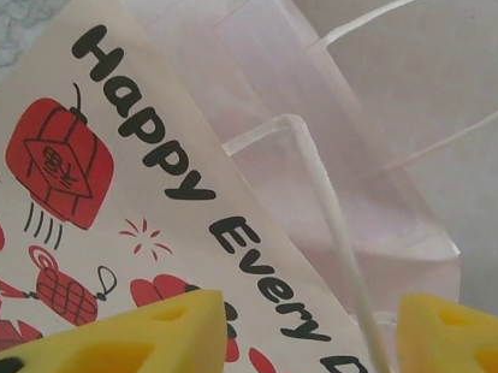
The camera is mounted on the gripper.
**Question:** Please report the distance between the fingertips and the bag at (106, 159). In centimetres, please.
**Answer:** 11.1 cm

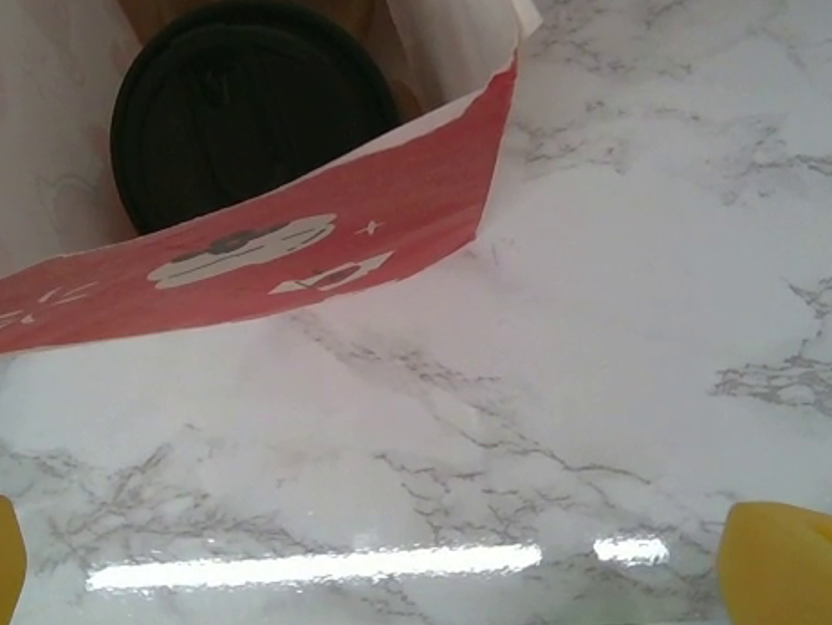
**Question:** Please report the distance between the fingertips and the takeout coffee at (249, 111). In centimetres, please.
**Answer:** 14.1 cm

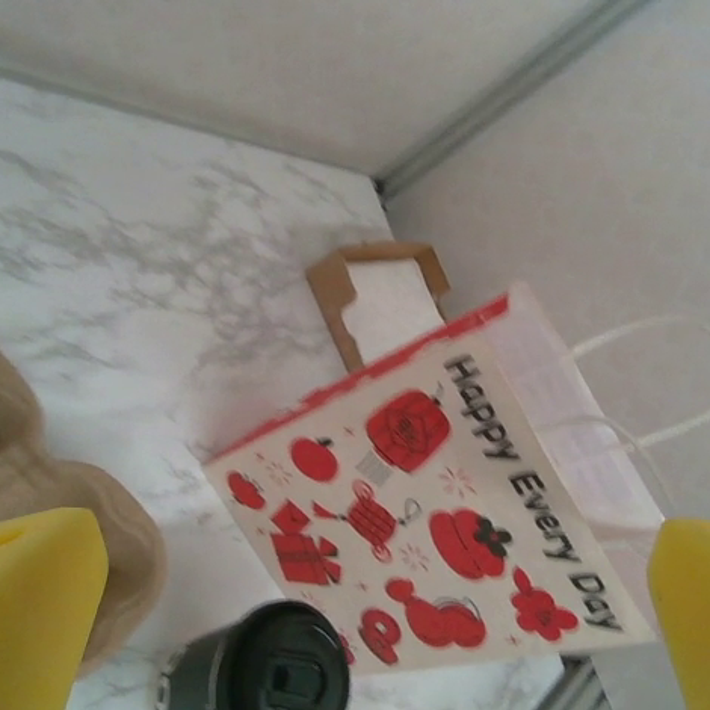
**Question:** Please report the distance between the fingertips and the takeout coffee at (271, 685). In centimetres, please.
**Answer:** 26.0 cm

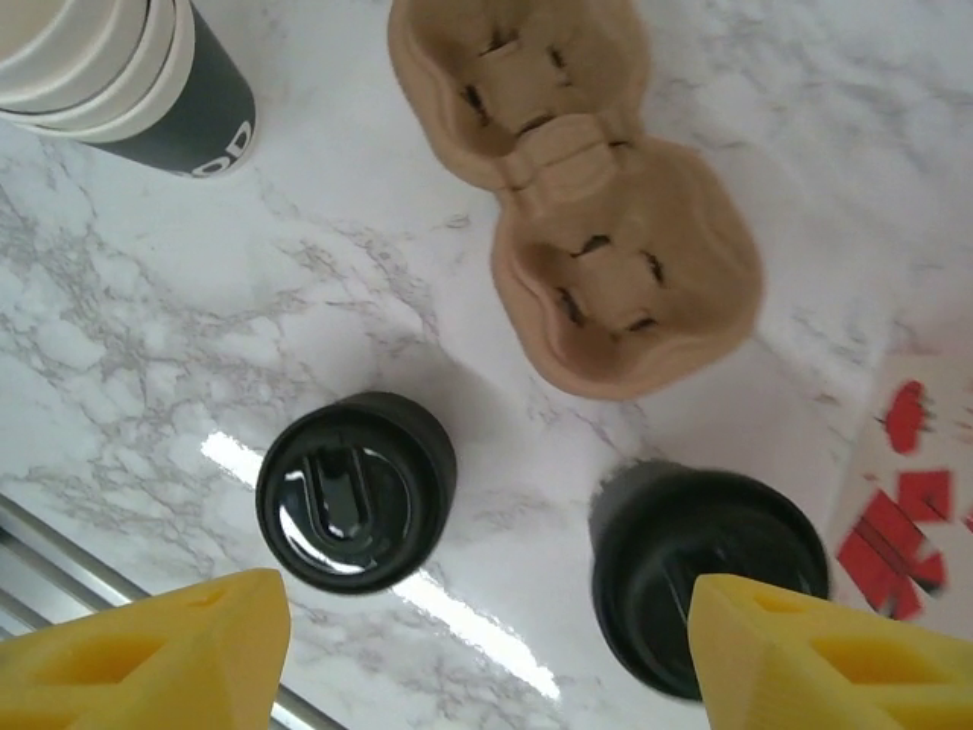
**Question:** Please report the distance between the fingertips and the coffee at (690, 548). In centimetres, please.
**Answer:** 13.7 cm

